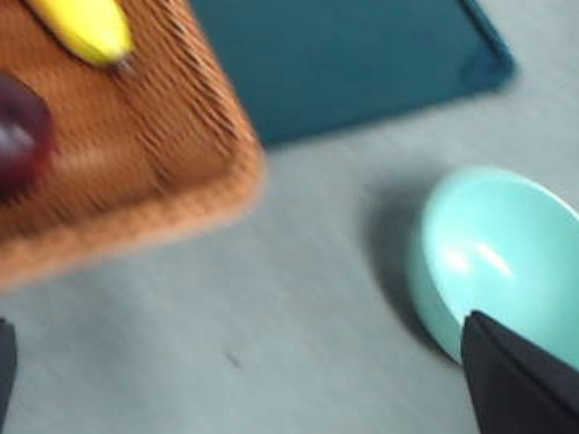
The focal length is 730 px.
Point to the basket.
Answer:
(184, 195)

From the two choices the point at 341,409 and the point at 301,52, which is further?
the point at 301,52

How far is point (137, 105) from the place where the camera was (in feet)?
1.301

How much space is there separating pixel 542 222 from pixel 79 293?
271 millimetres

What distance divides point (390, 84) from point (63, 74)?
0.221m

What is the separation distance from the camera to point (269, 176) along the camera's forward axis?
1.412ft

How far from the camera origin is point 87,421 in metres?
0.333

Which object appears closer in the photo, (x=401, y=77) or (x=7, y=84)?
(x=7, y=84)

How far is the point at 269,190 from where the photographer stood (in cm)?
42.6

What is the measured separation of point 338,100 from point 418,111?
0.063 metres

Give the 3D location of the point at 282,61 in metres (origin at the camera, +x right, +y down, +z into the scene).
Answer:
(-0.005, -0.101, 0.470)

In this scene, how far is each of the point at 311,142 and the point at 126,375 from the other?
18.4 centimetres

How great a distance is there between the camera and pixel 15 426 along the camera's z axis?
1.051ft

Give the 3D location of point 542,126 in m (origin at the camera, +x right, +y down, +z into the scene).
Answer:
(0.185, -0.067, 0.546)

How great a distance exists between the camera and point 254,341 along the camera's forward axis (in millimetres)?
382

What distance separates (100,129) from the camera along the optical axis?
39.0 cm

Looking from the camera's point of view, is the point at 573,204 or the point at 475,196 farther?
the point at 573,204

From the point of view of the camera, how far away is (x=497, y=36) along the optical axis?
56.8cm
